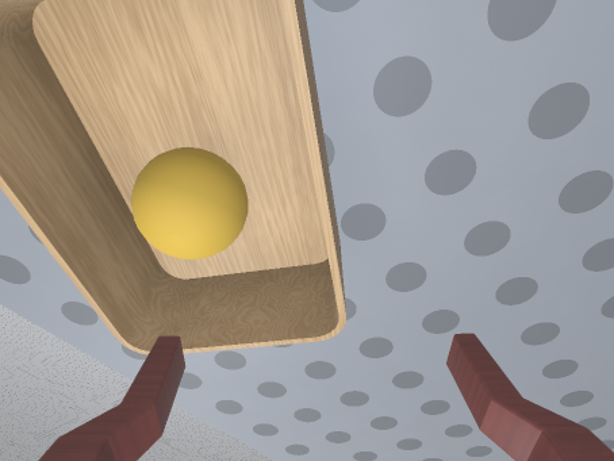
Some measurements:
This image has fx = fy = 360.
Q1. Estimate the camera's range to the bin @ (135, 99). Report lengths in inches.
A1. 7.1

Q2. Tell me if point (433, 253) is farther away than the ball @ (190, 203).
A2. yes

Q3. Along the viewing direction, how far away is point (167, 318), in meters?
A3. 0.221

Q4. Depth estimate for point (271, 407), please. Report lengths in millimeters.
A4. 355

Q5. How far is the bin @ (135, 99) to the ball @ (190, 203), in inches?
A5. 2.8

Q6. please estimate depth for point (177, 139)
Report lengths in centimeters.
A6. 19.2

